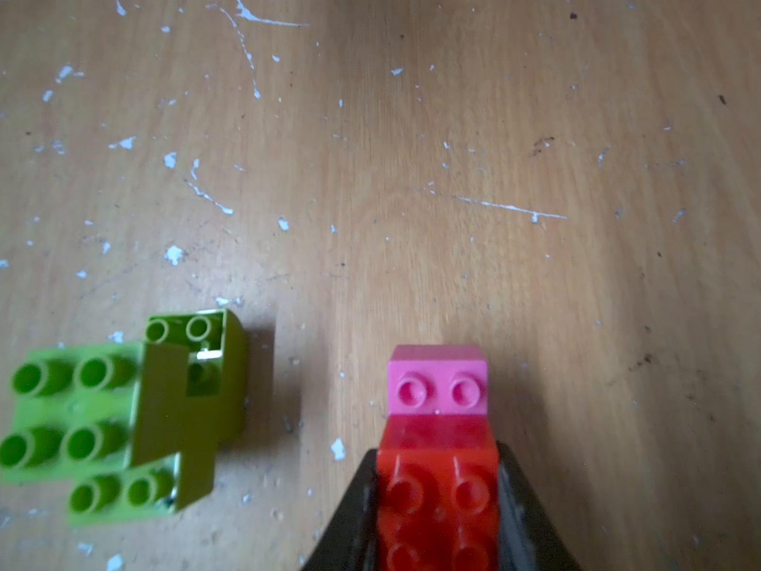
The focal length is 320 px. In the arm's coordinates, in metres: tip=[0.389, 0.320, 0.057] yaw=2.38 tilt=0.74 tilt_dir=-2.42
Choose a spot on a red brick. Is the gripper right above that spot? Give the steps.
Red brick: at (436, 498)
Spot straight below the gripper: (426, 465)
Gap right in the picture ≈ 0.001 m
Gap up in the picture ≈ -0.004 m
Picture right, in the arm's axes = (cos(yaw), sin(yaw)) = (cos(2.38), sin(2.38)) = (-0.724, 0.690)
Picture up, in the arm's axes = (-sin(yaw), cos(yaw)) = (-0.690, -0.724)
Move = gap right × picture right + gap up × picture up = 0.001 × (-0.724, 0.690) + (-0.004) × (-0.690, -0.724) = (0.002, 0.004) m
Target = tip + move = (0.389, 0.320) + (0.002, 0.004) = (0.391, 0.324) m
Length of the move = √(0.002² + 0.004²) = 0.004 m
Lined up (within 0.02 m)? 0.004 < 0.02, so yes
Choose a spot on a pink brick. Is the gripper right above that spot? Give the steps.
Pink brick: at (439, 381)
Spot straight below the gripper: (426, 465)
Gap right in the picture ≈ 0.003 m
Gap up in the picture ≈ 0.021 m
Picture right, in the arm's axes = (cos(yaw), sin(yaw)) = (cos(2.38), sin(2.38)) = (-0.724, 0.690)
Picture up, in the arm's axes = (-sin(yaw), cos(yaw)) = (-0.690, -0.724)
Move = gap right × picture right + gap up × picture up = 0.003 × (-0.724, 0.690) + 0.021 × (-0.690, -0.724) = (-0.017, -0.013) m
Target = tip + move = (0.389, 0.320) + (-0.017, -0.013) = (0.372, 0.307) m
Length of the move = √((-0.017)² + (-0.013)²) = 0.021 m
Lined up (within 0.02 m)? 0.021 ≥ 0.02, so no
